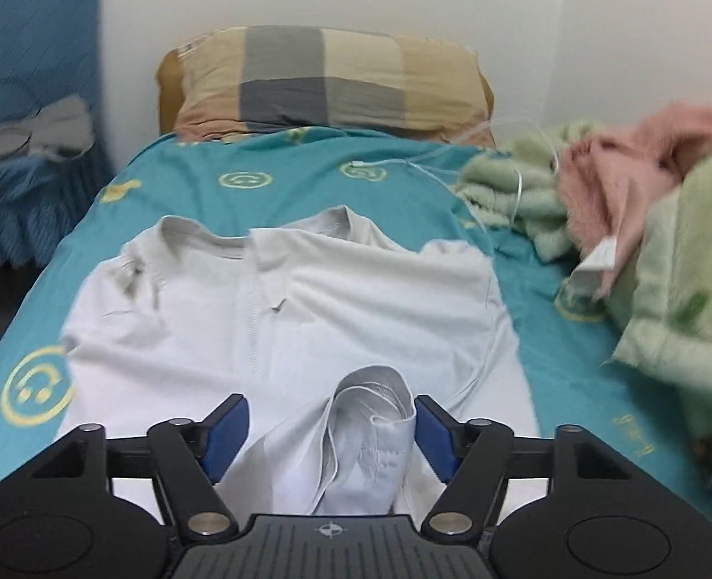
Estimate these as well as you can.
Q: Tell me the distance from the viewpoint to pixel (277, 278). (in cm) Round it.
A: 32 cm
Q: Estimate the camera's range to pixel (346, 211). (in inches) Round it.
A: 15 in
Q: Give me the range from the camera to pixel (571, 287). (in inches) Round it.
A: 16 in
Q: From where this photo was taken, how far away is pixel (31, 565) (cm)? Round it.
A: 4 cm
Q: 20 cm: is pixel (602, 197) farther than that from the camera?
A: yes
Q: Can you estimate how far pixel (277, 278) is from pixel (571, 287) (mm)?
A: 306 mm
